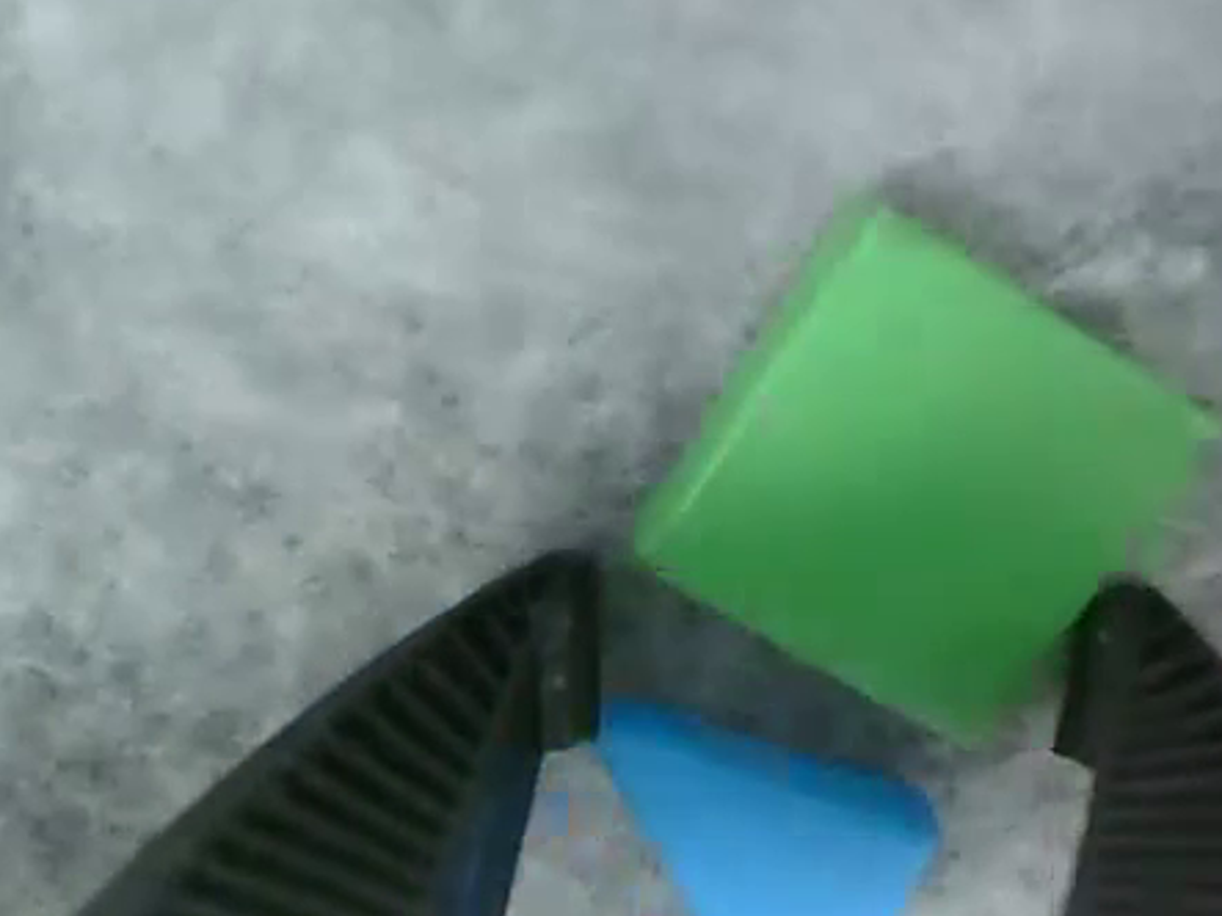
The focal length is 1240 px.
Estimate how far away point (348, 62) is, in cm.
10.3
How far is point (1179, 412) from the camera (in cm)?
10.3
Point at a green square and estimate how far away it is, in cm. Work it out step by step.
Position in the image: (922, 470)
Edge pixels: (806, 660), (1042, 303)
Apparent size = √((1042 - 806)² + (660 - 303)²) = 428 px
Real size ≈ 3.7 cm
Depth = focal length × real size / apparent size = 1240 × 3.7 / 428 = 10.7 cm
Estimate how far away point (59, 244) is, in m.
0.11
